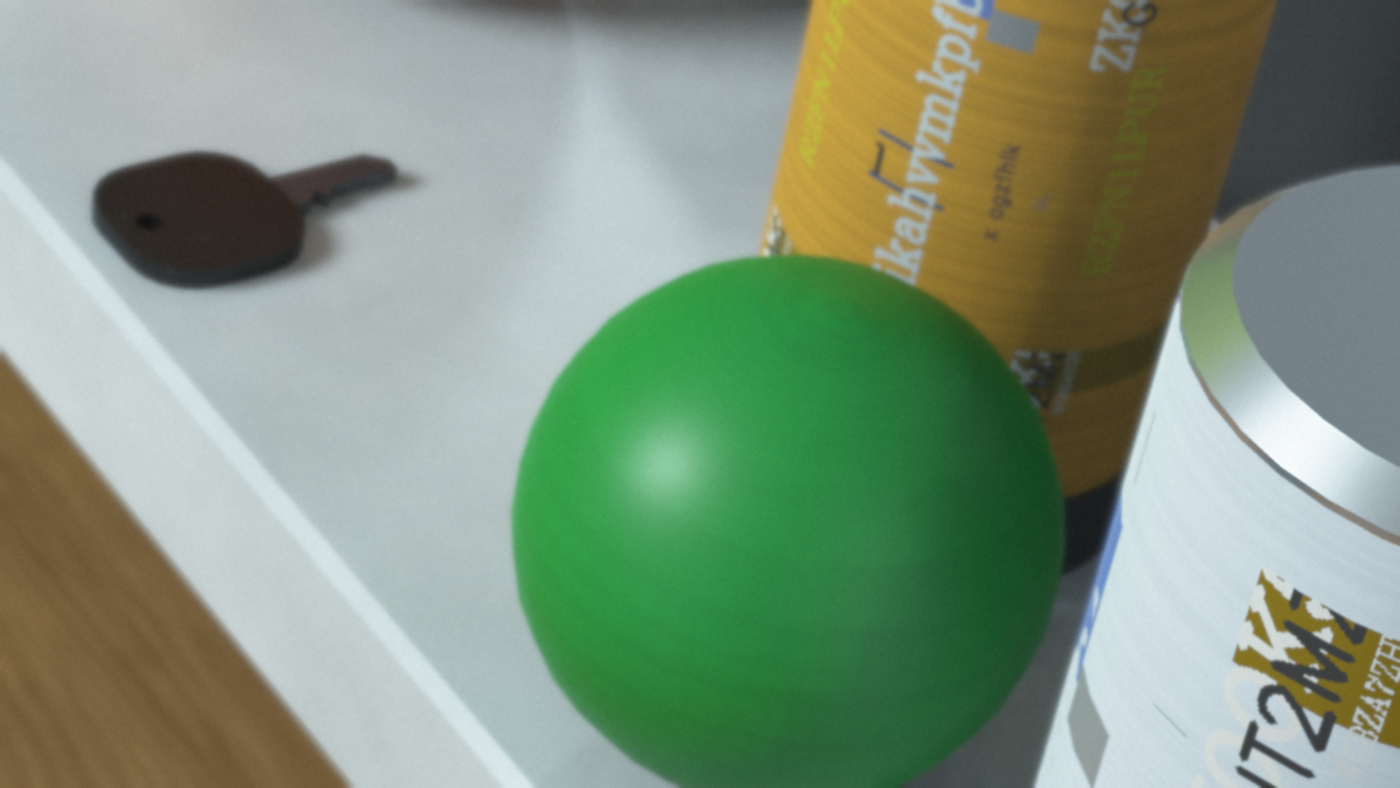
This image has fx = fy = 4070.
**What's the front-to-back distance from the ball located at [787, 527] to the key located at [218, 214], relative to the camera? Use mm. Roughly is fine.**
119

**Checking: how far is the spot at pixel [1357, 770] from my camera right now? Use mm. Roughly is fine.**
381

**Q: distance between the key located at [218, 214] and the ball located at [787, 527]? Use mm. Roughly is fine.**
148

